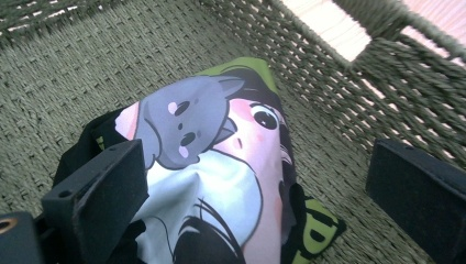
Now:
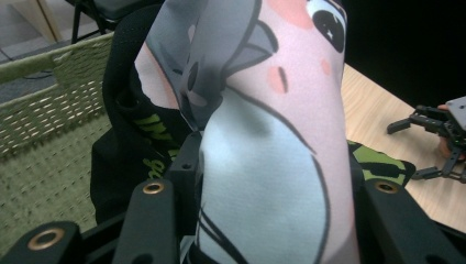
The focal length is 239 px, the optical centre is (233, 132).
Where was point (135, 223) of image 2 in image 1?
on the gripper
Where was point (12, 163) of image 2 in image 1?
[10, 52]
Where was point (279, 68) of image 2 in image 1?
moved
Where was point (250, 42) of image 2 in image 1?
moved
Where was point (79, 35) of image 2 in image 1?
out of view
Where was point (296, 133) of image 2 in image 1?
moved
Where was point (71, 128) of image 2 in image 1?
[89, 13]
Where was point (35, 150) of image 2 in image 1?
[41, 38]
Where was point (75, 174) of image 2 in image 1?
[98, 74]
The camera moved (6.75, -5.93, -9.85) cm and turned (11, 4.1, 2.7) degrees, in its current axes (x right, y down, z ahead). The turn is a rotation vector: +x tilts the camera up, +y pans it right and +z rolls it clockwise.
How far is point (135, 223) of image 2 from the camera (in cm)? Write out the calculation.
Same point in image 1: it moves with the camera, so can't triangulate
Depth by eye ~ 5.6 cm
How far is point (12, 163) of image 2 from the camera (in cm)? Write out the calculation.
Same point in image 1: (10, 52)
Lens distortion: small
With the camera's turn undone = (10, 52) rotated by (-11, -4.1, -2.7) degrees = (-16, 108)
Shift in y = 108 - 163 = -55 px
Pixels from centre = 108 - 132 = -24 px
Depth = (focal length * move down - pixels from centre * move ahead) / shift = (239 * (-5.93) - (-24) * (-9.85)) / (-55) = (-1417.27 - 236.4) / (-55) = -1653.67 / (-55) = 30.1 cm
